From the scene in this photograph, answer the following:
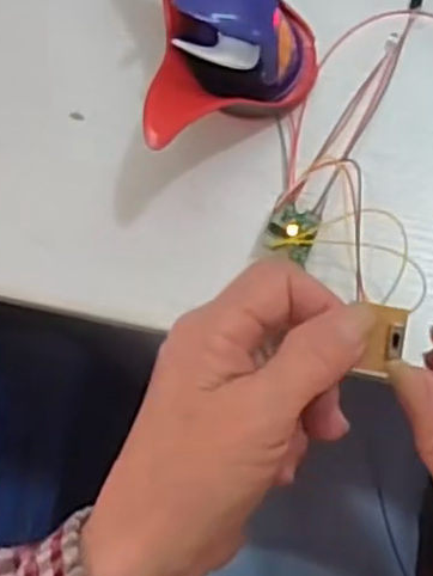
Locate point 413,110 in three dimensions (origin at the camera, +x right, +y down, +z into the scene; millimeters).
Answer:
(95, -86, 395)

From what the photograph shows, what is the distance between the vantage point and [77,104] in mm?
412

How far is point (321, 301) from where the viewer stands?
0.311 metres

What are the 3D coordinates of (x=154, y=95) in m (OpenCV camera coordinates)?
(-0.025, -0.080, 0.344)

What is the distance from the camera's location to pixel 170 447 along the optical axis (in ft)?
0.941

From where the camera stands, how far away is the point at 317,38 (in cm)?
40.4

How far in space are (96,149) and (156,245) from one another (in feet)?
0.186

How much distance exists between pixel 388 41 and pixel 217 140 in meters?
0.099

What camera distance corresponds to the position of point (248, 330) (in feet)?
1.005

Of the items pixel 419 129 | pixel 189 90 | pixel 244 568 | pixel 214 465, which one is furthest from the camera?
pixel 244 568

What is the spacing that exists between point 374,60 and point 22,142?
177 mm

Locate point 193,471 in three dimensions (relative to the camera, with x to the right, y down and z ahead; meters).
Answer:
(-0.007, 0.058, 0.279)

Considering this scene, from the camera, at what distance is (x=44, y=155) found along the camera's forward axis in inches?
16.06

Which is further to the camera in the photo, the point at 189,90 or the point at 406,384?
the point at 189,90

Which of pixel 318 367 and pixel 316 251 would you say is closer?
pixel 318 367

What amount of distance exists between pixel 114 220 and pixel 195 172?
0.044 m

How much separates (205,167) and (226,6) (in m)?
0.084

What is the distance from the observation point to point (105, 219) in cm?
39.8

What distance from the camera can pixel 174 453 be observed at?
0.285 meters

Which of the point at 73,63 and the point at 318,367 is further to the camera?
the point at 73,63

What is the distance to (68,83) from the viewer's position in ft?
1.361

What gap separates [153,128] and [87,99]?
89mm

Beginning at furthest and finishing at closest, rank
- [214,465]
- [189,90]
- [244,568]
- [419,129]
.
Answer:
[244,568]
[419,129]
[189,90]
[214,465]
